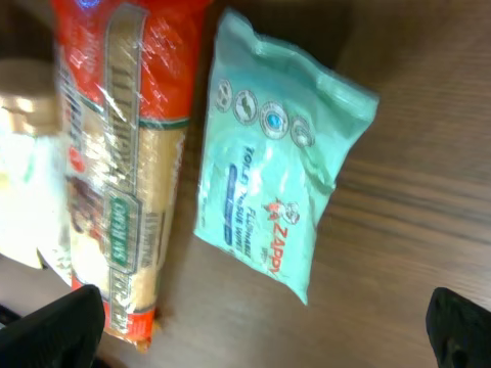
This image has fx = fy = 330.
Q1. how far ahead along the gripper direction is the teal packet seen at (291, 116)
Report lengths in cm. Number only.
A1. 5.8

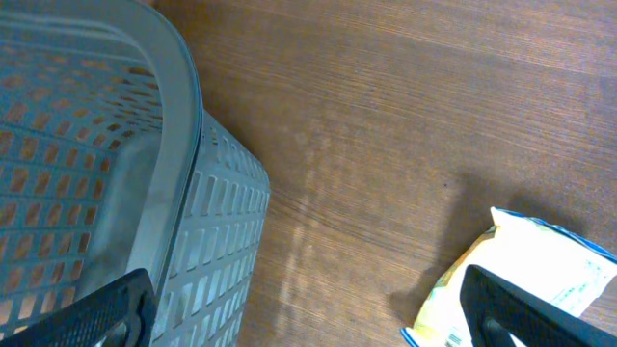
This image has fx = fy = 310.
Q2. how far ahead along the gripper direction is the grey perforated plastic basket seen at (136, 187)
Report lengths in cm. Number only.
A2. 31.2

